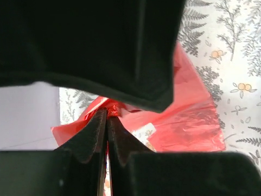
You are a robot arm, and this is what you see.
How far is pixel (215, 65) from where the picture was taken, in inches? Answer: Roughly 13.4 inches from the viewpoint.
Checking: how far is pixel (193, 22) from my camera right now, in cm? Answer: Maybe 35.2 centimetres.
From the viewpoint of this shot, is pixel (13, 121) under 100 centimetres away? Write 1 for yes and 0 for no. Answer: 1
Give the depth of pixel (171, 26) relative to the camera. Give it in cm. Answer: Approximately 8.3 centimetres.
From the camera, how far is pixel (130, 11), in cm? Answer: It's about 6.6 centimetres away.
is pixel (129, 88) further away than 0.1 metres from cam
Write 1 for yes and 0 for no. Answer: 0
